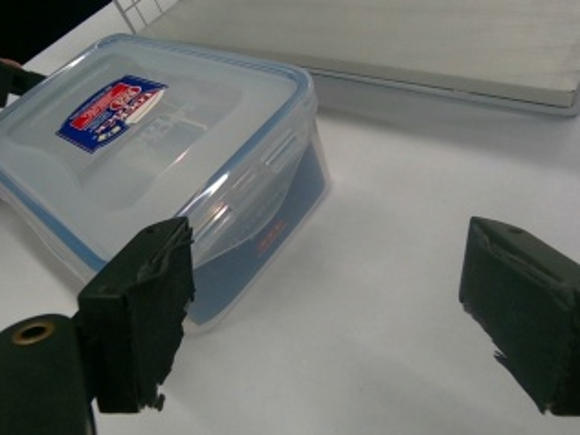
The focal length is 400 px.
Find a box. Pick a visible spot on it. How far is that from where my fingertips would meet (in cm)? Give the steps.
Where the fingertips would meet: pixel (324, 250), depth ≈ 11.2 cm
Box: pixel (162, 133), depth ≈ 18.6 cm
Forward = object depth - fingertip depth = 18.6 - 11.2 = 7.4 cm
Right of the fingertips ≈ -7.0 cm
Down from the fingertips ≈ -5.0 cm
Total distance = √(forward² + right² + down²) = √(7.4² + (-7.0)² + (-5.0)²) = 11.3 cm
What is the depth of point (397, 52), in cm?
25.4
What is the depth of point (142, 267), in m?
0.08
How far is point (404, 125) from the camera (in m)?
0.23
